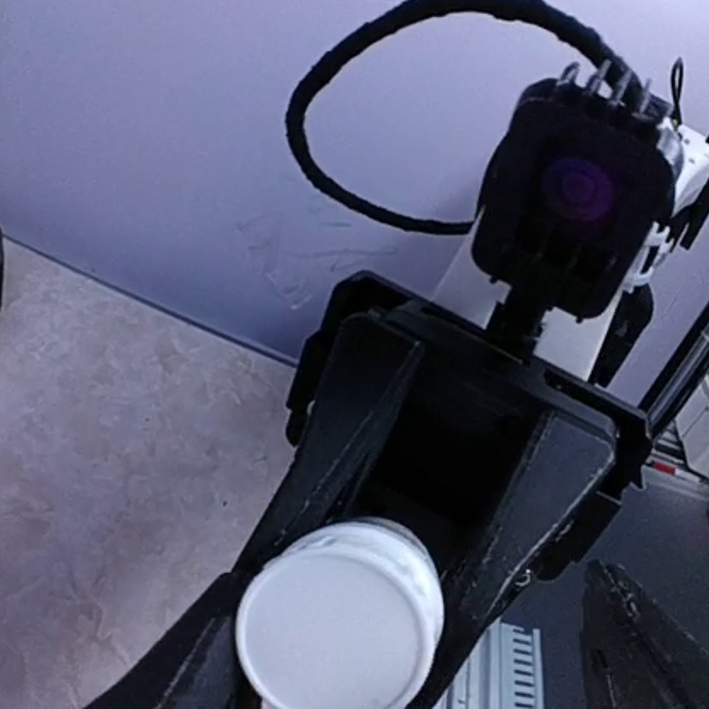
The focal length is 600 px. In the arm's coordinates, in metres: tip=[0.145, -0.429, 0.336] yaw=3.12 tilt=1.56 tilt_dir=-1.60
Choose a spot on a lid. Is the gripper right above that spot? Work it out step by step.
Lid: pixel (333, 628)
Where the gripper would land: (420, 598)
Error right in the image ≈ -0.017 m
Error up in the image ≈ -0.013 m
Image right, in the arm's axes = (cos(yaw), sin(yaw)) = (cos(3.12), sin(3.12)) = (-1.000, 0.022)
Image up, in the arm's axes = (-sin(yaw), cos(yaw)) = (-0.022, -1.000)
Move = error right * image right + error up * image up = -0.017 * (-1.000, 0.022) + (-0.013) * (-0.022, -1.000) = (0.017, 0.013) m
Goal = tip + move = (0.145, -0.429) + (0.017, 0.013) = (0.162, -0.416) m
Distance to move = sqrt(0.017^2 + 0.013^2) = 0.021 m
Lined up (within 0.02 m)? 0.021 >= 0.02, so no
